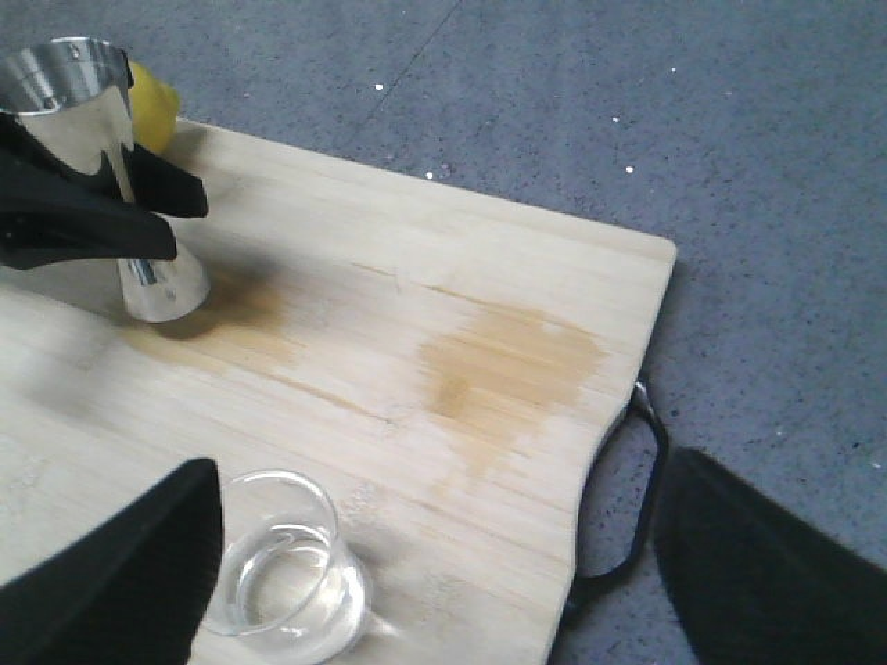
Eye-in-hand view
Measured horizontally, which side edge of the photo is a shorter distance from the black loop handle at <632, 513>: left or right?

right

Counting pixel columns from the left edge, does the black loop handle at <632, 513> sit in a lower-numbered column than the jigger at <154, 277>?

no

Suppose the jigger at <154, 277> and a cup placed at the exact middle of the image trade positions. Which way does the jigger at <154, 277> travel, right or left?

right

